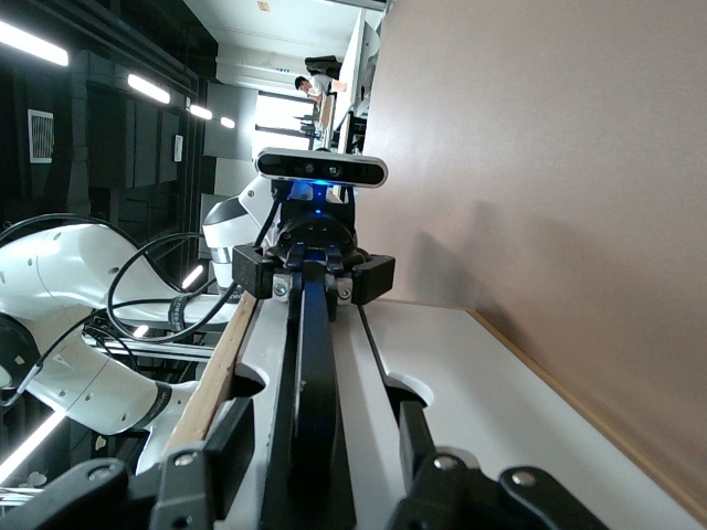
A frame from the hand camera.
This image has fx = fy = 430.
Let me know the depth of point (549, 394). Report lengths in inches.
9.5in from the camera.

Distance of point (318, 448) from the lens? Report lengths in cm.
It's roughly 13.6cm from the lens.

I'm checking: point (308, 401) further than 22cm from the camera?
no

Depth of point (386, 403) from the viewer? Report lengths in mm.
208mm.

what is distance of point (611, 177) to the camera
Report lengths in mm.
240mm from the camera.

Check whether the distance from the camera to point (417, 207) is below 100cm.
yes

